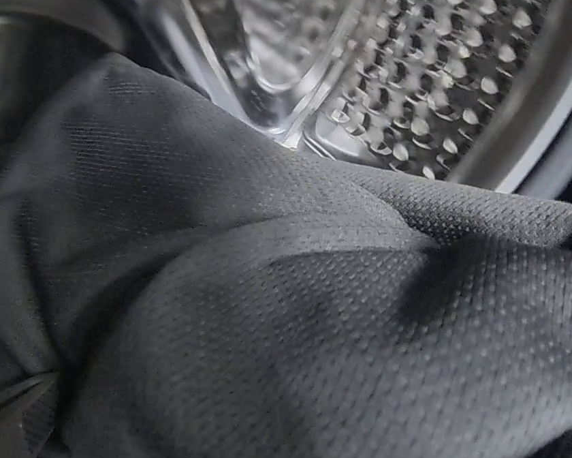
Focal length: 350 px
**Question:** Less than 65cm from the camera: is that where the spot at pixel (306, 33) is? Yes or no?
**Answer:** Yes.

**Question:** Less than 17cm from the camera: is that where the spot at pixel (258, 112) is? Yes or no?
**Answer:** No.

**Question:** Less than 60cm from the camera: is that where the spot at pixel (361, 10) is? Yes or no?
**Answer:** Yes.

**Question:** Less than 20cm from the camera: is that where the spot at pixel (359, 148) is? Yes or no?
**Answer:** No.

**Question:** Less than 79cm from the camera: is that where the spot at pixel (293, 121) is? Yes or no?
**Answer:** Yes.

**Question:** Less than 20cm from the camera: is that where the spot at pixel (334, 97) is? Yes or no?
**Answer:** No.

